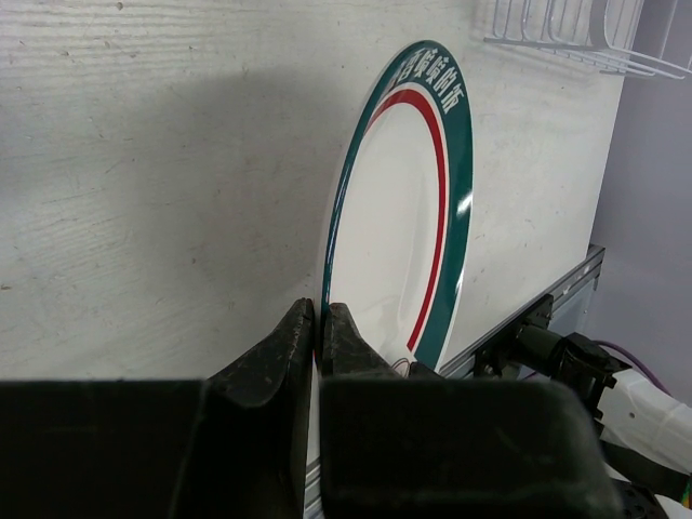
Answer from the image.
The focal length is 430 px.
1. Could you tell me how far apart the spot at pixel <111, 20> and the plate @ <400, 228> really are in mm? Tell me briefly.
I'd say 178 millimeters.
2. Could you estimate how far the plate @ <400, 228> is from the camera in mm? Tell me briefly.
242 millimeters or so.
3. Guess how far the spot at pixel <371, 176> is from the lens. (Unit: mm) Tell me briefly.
The spot at pixel <371, 176> sits about 202 millimeters away.
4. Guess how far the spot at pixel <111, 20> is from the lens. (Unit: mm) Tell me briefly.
Approximately 200 millimeters.
